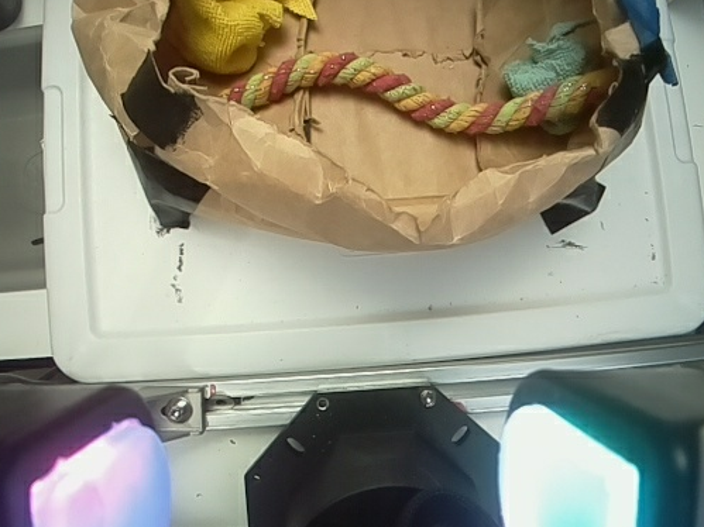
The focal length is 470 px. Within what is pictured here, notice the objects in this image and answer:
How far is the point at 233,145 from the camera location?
162 mm

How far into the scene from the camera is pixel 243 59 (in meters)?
0.266

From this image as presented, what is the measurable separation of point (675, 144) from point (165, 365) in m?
0.345

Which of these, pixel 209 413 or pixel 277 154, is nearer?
pixel 277 154

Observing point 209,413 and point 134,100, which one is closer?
point 134,100

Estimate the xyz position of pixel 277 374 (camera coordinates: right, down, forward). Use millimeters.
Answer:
(-44, 66, 278)

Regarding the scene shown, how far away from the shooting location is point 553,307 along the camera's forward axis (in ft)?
0.931

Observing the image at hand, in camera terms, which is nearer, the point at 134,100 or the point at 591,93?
the point at 134,100

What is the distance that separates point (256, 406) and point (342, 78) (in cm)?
20.0

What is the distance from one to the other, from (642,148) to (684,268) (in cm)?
7.8

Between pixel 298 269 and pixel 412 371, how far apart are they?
3.57 inches

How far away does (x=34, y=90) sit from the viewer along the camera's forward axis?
29.6cm

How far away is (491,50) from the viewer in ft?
0.881

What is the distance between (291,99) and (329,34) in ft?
0.155

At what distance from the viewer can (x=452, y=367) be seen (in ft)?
0.923

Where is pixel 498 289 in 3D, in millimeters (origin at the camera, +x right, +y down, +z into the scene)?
(88, 16, 284)

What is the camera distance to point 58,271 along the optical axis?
0.909ft

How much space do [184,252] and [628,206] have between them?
0.900 ft

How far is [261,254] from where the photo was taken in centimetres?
27.9

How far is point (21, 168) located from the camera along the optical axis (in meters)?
0.296

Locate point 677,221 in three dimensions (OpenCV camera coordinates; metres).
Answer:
(0.202, -0.025, 0.289)
